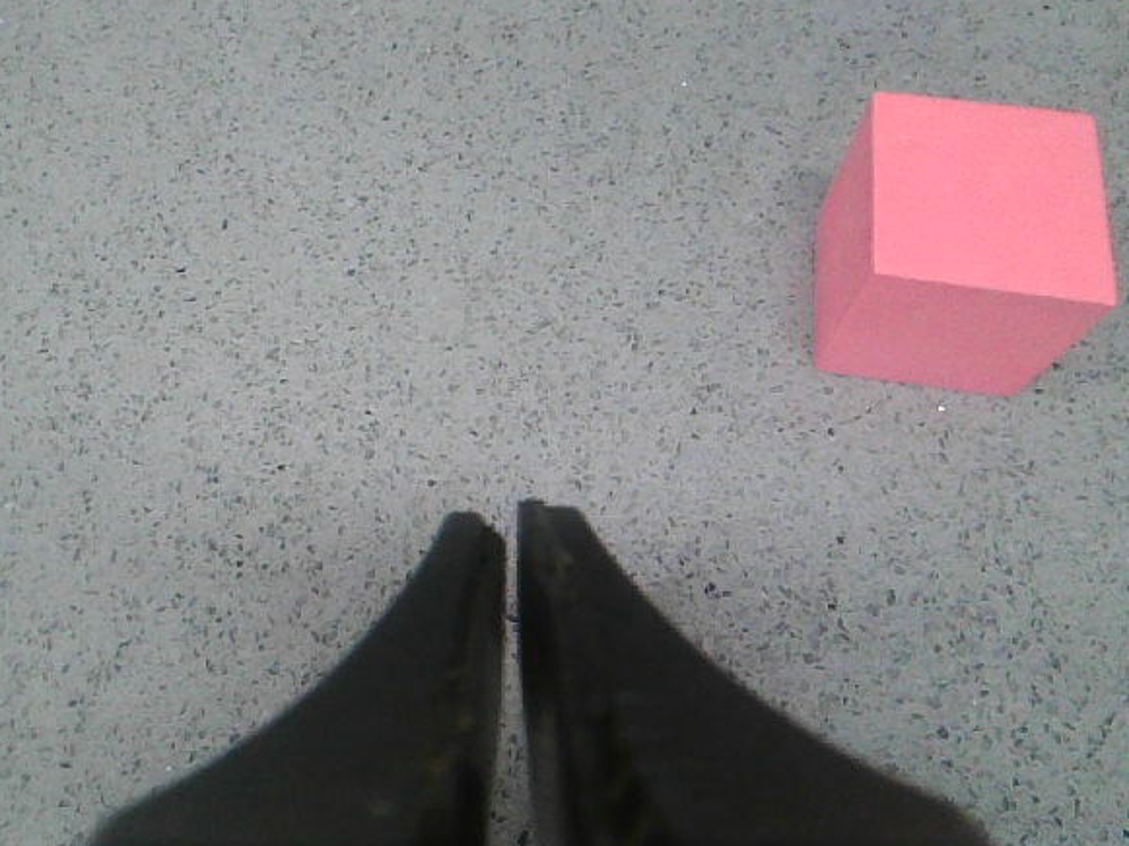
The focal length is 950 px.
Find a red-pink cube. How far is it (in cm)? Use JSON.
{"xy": [962, 267], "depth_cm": 24.5}
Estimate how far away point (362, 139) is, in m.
0.344
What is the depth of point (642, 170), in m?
0.335
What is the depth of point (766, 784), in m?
0.062
